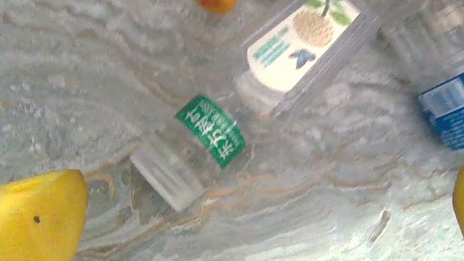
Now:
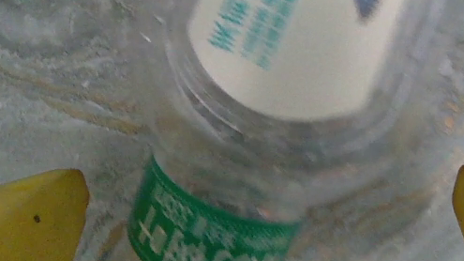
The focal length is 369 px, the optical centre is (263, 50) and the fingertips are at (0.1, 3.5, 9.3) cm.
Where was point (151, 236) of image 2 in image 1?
[192, 116]
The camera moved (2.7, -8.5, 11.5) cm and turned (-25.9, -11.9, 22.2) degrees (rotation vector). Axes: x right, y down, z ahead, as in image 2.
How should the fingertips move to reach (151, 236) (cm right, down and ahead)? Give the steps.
Same point in image 1: (192, 116)
Lens distortion: small
Without the rotation = (192, 116) rotated by (25.9, 11.9, -22.2) degrees = (266, -43)
Shift in y = -43 − 236 = -279 px
Pixels from centre = -43 − 50 = -93 px
Depth = (focal length × move down − pixels from centre × move ahead) ÷ shift = (369 × (-8.5) − (-93) × 11.5) ÷ (-279) = (-3136.5 − (-1069.5)) ÷ (-279) = -2067 ÷ (-279) = 7.4 cm
Right of the camera = (x − centre x) × depth ÷ focal length = (151 − 263) × 7.4 ÷ 369 = -2.2 cm
Down from the camera = (y − centre y) × depth ÷ focal length = (236 − 50) × 7.4 ÷ 369 = 3.7 cm
From the fingertips = (right, down, depth) − fingertips = (-2.2, 3.7, 7.4) − (0.1, 3.5, 9.3) = (-2.3, 0.2, -1.9) cm
Between the fingers? maybe
